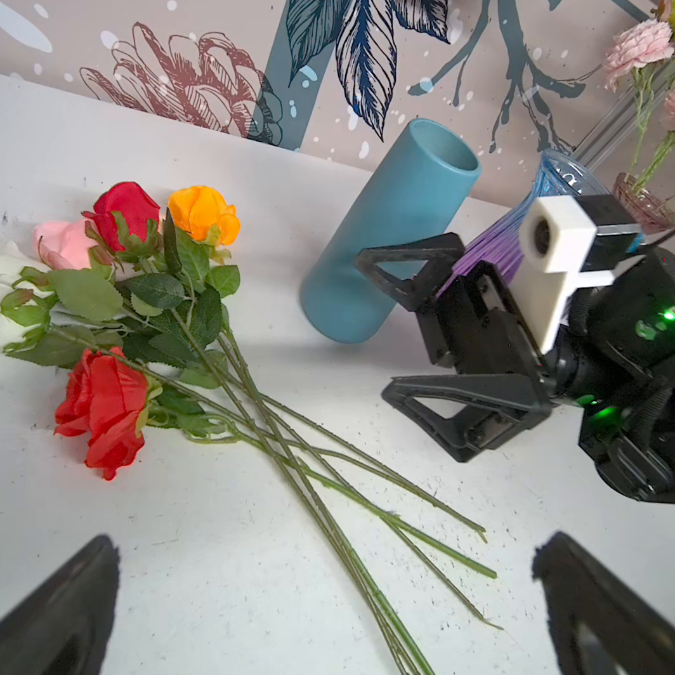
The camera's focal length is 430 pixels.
Operator: To reach the red rose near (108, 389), which way would the blue vase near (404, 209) need to slide across the image, right or left?
Robot: left
Operator: The blue vase remains still. In the picture, must the red rose travel down or up to get to it?
Robot: up
